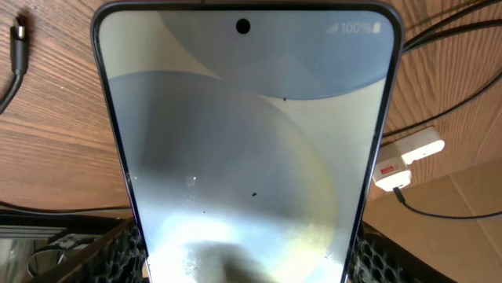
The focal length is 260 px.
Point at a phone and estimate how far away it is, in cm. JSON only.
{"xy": [248, 85], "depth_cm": 6.4}
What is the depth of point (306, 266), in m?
0.09
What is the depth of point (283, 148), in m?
0.07
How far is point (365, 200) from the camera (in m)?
0.08
